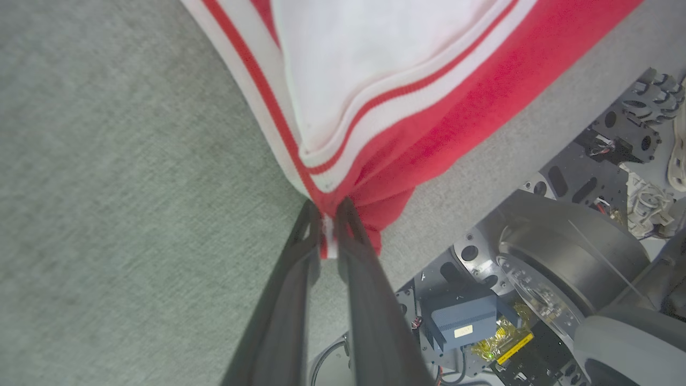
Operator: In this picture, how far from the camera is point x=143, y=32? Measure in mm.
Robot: Roughly 70 mm from the viewpoint.
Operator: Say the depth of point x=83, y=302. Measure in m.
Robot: Its depth is about 0.090 m.
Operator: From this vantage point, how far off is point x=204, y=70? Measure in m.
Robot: About 0.076 m from the camera.
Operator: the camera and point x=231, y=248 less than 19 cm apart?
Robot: Yep.
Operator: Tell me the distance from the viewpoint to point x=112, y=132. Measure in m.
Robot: Around 0.076 m.
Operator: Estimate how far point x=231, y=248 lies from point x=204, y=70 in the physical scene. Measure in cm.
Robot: approx 6.1 cm
